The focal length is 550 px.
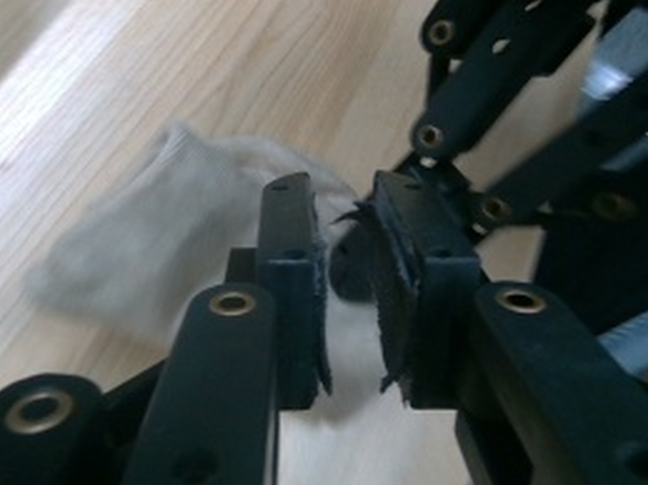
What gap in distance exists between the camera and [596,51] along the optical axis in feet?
0.748

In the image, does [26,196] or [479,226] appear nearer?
[479,226]

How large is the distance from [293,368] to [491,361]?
26mm

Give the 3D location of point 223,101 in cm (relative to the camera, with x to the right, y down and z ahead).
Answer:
(-3.2, -4.6, 17.3)

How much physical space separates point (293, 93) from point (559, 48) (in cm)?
9.0

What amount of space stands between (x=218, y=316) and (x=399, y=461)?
108 millimetres

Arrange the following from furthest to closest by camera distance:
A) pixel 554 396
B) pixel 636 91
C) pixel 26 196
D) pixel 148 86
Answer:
pixel 148 86
pixel 26 196
pixel 636 91
pixel 554 396

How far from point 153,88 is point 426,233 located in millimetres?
120

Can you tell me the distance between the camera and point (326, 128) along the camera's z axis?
181 mm

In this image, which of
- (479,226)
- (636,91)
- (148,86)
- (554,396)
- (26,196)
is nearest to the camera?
(554,396)

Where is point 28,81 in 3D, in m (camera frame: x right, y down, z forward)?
(-0.087, -0.048, 0.155)

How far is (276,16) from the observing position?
7.42 inches

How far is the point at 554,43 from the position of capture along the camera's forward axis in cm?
11.1

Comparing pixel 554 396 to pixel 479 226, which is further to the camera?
pixel 479 226

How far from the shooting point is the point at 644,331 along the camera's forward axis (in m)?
0.277

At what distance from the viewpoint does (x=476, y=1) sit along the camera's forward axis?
0.376 feet

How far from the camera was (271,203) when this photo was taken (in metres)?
0.087

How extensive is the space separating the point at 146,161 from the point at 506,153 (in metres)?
0.127

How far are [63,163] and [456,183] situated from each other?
10.8 centimetres

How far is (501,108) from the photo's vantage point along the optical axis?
4.70 inches

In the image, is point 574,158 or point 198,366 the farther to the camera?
point 574,158

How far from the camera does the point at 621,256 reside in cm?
29.6

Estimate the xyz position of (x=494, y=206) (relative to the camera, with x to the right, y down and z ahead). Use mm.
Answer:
(37, -8, 120)
